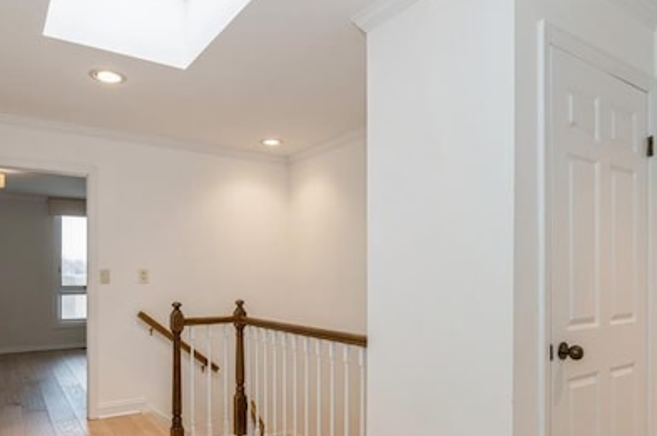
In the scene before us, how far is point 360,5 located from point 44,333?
7.02 meters

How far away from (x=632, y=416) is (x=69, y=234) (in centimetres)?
754

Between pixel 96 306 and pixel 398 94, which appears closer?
pixel 398 94

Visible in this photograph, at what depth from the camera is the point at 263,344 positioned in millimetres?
3195

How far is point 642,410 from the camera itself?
202 cm

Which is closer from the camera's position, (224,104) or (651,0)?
(651,0)

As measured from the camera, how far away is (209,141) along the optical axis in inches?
161

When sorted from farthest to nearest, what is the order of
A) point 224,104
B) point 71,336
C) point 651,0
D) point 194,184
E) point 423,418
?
point 71,336
point 194,184
point 224,104
point 651,0
point 423,418

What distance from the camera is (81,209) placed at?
283 inches

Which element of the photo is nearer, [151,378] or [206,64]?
[206,64]

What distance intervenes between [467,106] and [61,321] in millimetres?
7324

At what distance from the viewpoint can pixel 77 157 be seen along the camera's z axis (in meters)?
3.63

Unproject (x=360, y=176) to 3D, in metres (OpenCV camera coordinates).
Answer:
(0.25, -0.32, 3.87)

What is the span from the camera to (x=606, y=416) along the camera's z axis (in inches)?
72.9

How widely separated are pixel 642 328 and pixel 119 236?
347 centimetres

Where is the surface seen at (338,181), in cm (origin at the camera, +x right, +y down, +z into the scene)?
(8, -29, 407)

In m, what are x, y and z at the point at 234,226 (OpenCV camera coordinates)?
(-0.86, 0.09, 4.32)

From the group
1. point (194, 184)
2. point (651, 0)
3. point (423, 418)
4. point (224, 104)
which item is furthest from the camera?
point (194, 184)

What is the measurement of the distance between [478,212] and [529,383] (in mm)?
598

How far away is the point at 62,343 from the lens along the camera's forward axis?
7048 millimetres

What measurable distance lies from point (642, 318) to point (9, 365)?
6614 millimetres

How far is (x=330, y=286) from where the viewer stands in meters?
4.07

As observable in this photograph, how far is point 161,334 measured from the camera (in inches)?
148
